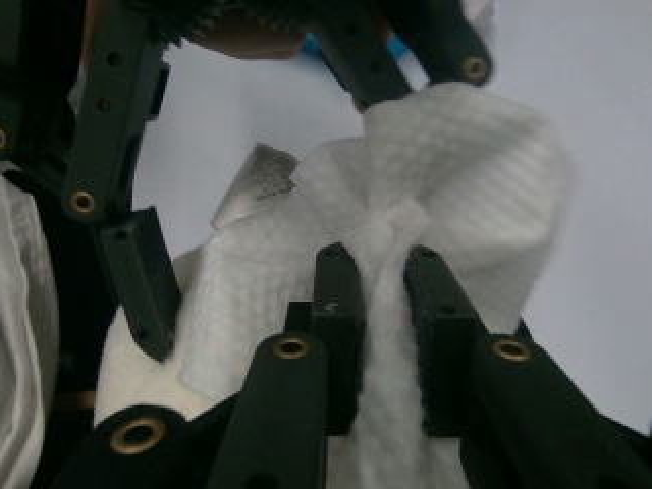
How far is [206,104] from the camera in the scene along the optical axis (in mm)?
338

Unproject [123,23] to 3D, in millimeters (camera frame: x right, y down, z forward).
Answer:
(-45, -49, 98)

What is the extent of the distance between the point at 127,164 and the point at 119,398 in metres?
0.063

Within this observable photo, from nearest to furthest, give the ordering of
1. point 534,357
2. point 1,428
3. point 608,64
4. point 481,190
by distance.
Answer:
1. point 534,357
2. point 481,190
3. point 1,428
4. point 608,64

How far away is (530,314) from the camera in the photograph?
257mm

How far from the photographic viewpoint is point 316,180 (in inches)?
3.79

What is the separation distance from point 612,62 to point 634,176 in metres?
0.135

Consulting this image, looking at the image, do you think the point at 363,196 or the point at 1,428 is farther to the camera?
the point at 1,428

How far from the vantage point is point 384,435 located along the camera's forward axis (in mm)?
73

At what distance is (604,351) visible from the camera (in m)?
0.246

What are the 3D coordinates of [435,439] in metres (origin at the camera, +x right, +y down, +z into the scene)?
(0.019, 0.034, 0.076)

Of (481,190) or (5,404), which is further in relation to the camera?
(5,404)

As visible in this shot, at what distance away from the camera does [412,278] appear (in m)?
0.086

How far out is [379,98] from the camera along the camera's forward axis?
96mm

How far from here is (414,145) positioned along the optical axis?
0.092m

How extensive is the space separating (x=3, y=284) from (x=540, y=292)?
0.345 m

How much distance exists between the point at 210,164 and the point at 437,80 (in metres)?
0.217

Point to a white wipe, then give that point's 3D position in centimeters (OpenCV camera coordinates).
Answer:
(469,161), at (3.1, -1.8, 9.4)
